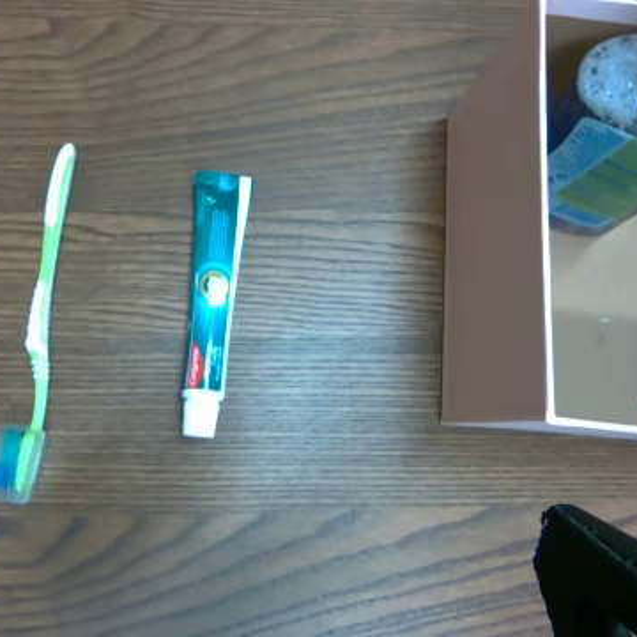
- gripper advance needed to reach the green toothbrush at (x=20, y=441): 154 mm
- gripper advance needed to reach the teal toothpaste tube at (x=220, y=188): 246 mm
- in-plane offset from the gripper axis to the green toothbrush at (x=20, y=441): Left 117 mm; down 104 mm
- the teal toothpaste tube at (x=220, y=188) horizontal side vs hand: Left
